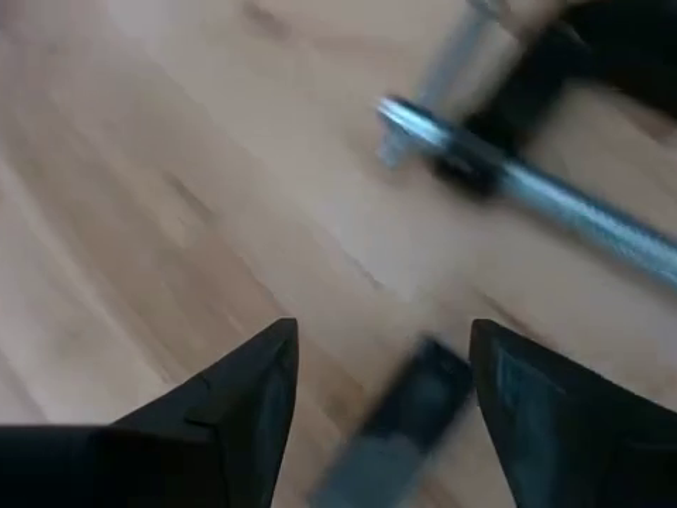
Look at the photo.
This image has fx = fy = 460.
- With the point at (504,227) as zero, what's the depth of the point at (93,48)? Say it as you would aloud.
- two inches
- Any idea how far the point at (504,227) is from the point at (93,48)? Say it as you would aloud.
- seven inches
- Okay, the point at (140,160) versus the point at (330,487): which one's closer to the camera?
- the point at (330,487)
